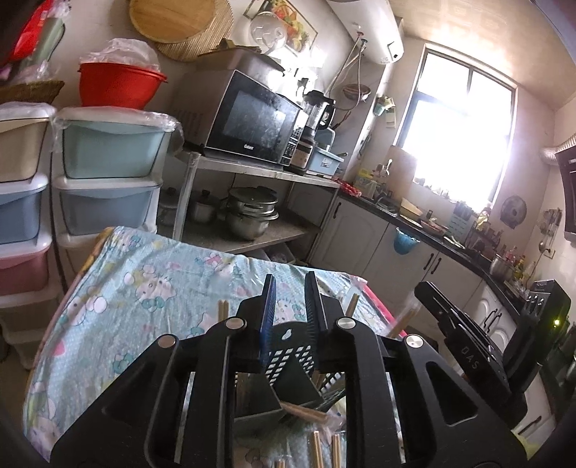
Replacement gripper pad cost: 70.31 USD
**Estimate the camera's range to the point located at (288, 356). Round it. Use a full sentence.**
The distance from the camera to the point located at (288, 356) is 0.24m.

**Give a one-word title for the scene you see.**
Kitchen

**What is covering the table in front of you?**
The table is covered with a light blue cloth with a floral pattern.

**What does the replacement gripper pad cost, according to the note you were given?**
The replacement gripper pad costs 70.31 USD.

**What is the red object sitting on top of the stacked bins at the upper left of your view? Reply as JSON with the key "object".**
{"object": "bucket"}

